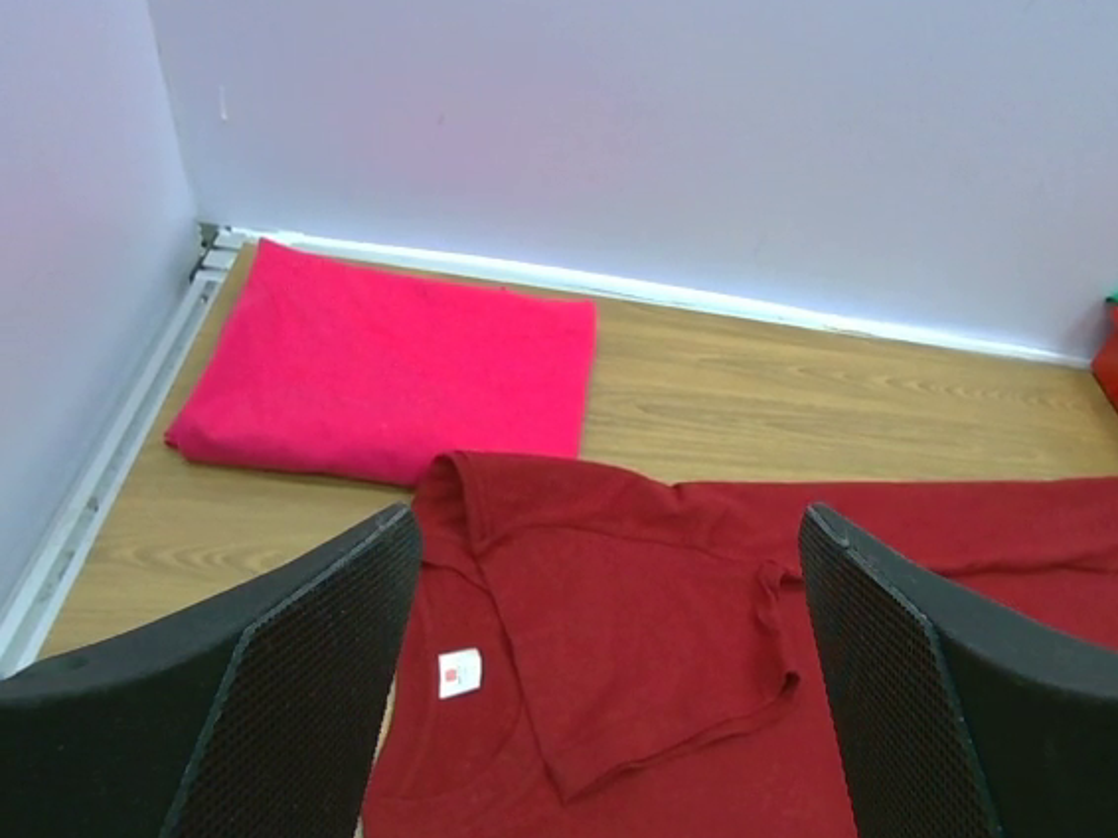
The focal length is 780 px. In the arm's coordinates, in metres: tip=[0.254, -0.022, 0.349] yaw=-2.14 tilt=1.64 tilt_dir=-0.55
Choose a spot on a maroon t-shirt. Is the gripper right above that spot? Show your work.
Maroon t-shirt: pixel (642, 738)
Going straight down, the gripper lands: below the image
Offset right in the image ≈ 0.085 m
Offset up in the image ≈ 0.096 m
Image right, in the arm's axes = (cos(yaw), sin(yaw)) = (cos(-2.14), sin(-2.14)) = (-0.539, -0.842)
Image up, in the arm's axes = (-sin(yaw), cos(yaw)) = (0.842, -0.539)
Move = offset right × image right + offset up × image up = 0.085 × (-0.539, -0.842) + 0.096 × (0.842, -0.539) = (0.035, -0.123) m
New position = tip + move = (0.254, -0.022) + (0.035, -0.123) = (0.289, -0.145) m
Length of the move = √(0.035² + (-0.123)²) = 0.128 m
Lined up (within 0.02 m)? 0.128 ≥ 0.02, so no
